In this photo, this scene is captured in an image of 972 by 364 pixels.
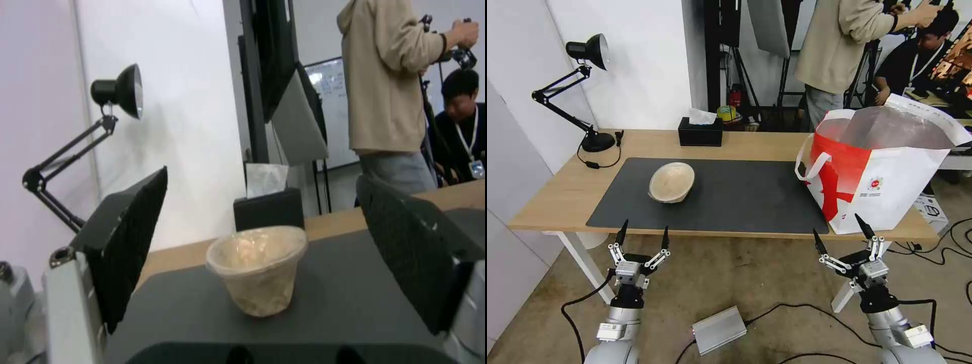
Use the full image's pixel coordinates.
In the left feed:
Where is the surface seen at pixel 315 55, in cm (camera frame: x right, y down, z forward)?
(88.1, -110.8, 289.8)

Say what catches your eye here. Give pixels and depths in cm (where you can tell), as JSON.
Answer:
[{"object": "light-wood table", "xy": [174, 256]}, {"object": "black tissue box", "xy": [270, 209], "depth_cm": 69.6}, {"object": "black desk lamp", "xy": [109, 98], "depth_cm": 71.4}, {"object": "beige bowl", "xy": [258, 268]}, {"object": "dark grey mat", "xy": [333, 302], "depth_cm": 32.7}]

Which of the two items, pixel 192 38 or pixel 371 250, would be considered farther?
pixel 192 38

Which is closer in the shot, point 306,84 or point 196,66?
point 196,66

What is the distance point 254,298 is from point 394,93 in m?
1.220

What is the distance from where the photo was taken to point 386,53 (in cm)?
114.5

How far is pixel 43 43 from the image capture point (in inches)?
34.25

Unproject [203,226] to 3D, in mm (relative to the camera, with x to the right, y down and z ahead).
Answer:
(-138, 128, 900)

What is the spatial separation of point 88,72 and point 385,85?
1316 mm

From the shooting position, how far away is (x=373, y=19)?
1.206 m

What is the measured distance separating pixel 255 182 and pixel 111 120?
0.453 meters

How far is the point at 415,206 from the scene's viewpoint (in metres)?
0.091

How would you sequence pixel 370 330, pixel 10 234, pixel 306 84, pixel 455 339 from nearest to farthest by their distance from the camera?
pixel 455 339 → pixel 370 330 → pixel 10 234 → pixel 306 84

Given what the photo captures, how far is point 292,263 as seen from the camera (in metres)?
0.290

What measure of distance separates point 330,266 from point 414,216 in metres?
0.374

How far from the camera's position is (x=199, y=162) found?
89.9 centimetres

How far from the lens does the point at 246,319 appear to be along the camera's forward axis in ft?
1.106

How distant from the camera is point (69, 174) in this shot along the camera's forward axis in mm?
871
